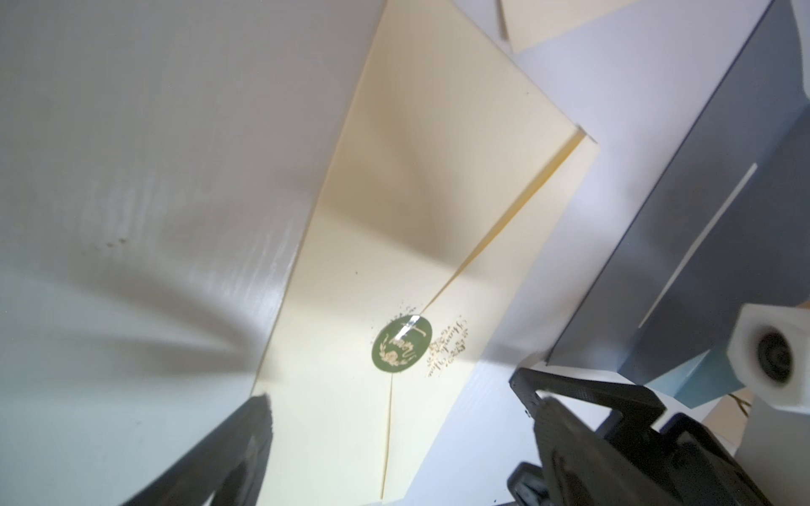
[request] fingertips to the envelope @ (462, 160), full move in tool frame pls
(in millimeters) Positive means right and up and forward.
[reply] 22, 69, 46
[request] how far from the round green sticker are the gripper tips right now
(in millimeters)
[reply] 36
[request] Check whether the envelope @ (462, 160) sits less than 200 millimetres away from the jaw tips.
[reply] Yep.
